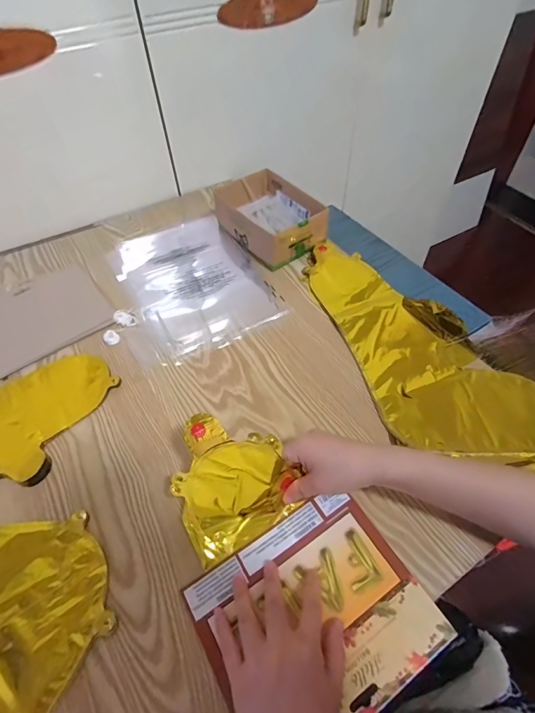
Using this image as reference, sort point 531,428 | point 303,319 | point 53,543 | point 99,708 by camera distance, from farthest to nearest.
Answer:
1. point 303,319
2. point 531,428
3. point 53,543
4. point 99,708

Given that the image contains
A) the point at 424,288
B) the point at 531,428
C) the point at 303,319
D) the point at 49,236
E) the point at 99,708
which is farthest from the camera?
the point at 49,236

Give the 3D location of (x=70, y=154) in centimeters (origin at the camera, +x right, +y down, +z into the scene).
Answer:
(-34.8, -35.7, 66.3)

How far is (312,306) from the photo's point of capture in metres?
0.599

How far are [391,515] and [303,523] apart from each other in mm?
95

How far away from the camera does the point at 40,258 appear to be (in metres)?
0.695

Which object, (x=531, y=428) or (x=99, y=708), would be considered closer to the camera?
(x=99, y=708)

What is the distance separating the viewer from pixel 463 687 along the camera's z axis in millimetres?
424

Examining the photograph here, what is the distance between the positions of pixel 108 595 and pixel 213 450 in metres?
0.166

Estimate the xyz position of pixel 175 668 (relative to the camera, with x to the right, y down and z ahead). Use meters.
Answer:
(-0.080, 0.272, 0.328)

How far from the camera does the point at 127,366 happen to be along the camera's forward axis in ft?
1.748

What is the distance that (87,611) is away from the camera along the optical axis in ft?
1.159

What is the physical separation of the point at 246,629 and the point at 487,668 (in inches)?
13.40

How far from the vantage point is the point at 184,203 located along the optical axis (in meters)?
0.800

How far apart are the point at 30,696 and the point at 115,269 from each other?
0.562 m

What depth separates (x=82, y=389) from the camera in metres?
0.509

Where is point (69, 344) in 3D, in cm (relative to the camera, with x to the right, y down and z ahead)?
(-29.7, -1.8, 56.5)

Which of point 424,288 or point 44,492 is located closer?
point 44,492

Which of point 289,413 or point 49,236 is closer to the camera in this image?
point 289,413

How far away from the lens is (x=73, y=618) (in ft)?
1.150

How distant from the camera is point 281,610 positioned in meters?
0.328

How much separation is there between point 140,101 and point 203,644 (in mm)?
814

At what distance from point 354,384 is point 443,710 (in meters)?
0.366
